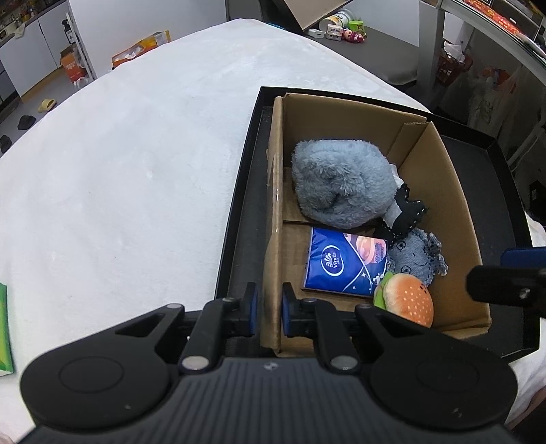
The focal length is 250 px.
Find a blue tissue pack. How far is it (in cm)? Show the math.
Pixel: (345, 263)
Edge pixels: (342, 294), (351, 234)
Apparent size = sqrt((351 - 342)**2 + (294 - 234)**2) = 61 px
Real size ~ 4.9 cm
Depth = focal length * real size / apparent size = 250 * 4.9 / 61 = 20.1 cm
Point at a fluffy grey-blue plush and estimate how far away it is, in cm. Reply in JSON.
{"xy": [338, 181], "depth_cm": 18.3}
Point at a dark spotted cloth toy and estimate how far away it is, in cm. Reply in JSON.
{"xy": [408, 208], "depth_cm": 19.7}
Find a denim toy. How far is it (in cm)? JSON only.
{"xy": [418, 258], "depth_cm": 18.9}
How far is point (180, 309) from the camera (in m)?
0.092
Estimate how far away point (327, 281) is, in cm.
18.8
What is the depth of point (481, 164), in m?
0.294
